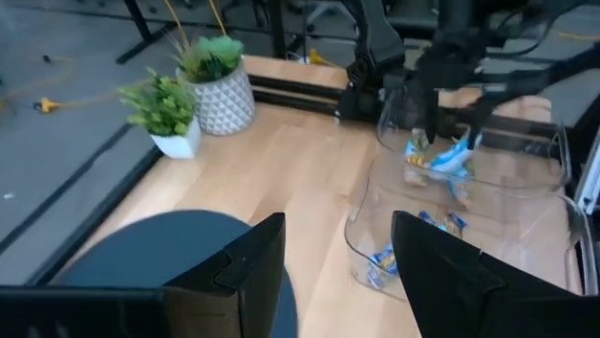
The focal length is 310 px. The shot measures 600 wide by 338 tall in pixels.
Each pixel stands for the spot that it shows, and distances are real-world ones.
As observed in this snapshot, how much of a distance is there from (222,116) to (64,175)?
1.807 meters

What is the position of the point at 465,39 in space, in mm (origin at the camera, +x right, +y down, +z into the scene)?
(192, -149, 354)

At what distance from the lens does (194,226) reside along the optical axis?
1.672ft

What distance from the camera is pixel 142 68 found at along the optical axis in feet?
8.693

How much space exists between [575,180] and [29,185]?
248.3 centimetres

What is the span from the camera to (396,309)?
1.325 ft

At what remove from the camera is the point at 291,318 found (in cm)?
40.5

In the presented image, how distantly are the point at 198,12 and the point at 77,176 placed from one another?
89.86 inches

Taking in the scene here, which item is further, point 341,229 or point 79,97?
point 79,97

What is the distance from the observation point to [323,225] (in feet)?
1.625

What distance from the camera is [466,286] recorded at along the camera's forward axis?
0.062 metres

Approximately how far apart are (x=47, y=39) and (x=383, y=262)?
13.585ft

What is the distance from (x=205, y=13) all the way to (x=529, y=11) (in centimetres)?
356.6

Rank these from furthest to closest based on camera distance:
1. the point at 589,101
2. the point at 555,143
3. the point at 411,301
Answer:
the point at 555,143
the point at 589,101
the point at 411,301

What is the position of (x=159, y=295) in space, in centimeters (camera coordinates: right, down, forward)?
(-1.6, 1.4, 3.5)

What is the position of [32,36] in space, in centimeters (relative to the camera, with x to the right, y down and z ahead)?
(-282.6, -139.1, 325.7)

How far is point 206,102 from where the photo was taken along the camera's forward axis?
23.19 inches

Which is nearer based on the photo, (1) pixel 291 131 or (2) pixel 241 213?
(2) pixel 241 213

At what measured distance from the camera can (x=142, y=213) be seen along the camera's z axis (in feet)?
1.766

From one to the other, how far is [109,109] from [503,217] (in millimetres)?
2567

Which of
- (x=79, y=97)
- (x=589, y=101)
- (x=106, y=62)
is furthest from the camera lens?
(x=106, y=62)

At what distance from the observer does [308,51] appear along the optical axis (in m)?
2.475
